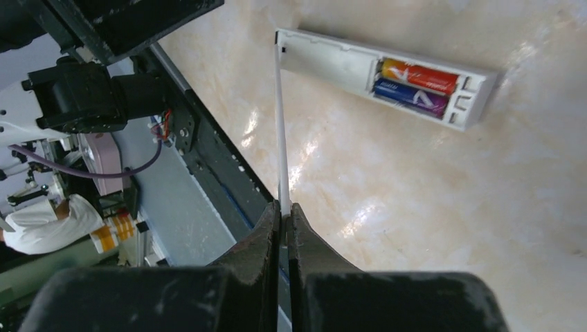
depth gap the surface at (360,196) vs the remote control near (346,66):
54 millimeters
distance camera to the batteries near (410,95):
169 millimeters
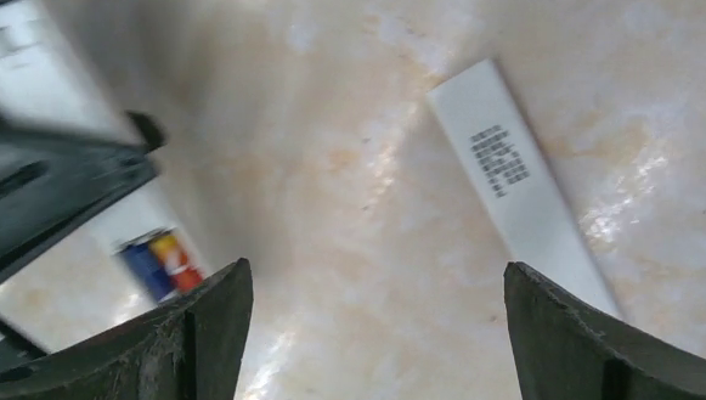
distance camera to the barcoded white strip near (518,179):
207 millimeters
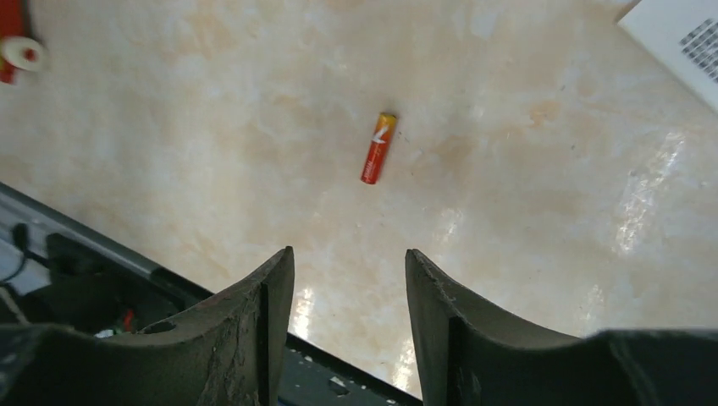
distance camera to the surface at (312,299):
280 millimeters
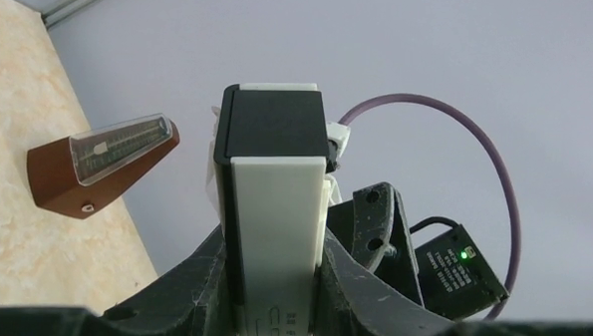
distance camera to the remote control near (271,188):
88 millimeters
